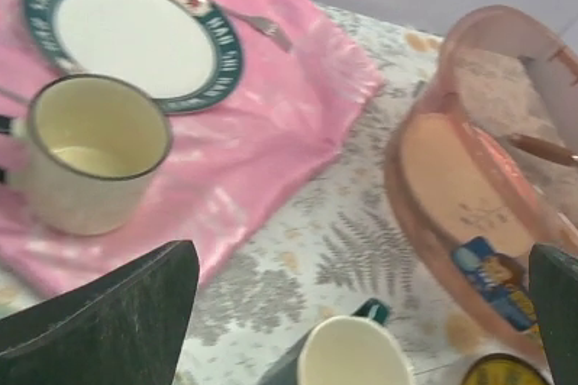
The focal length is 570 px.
Pushed sideways the long way to the frame's border, which border does the mug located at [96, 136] hit, right or left? Answer: right
From the camera's view, to sweep the mug away from the gripper, do you sweep to the right? Answer: no
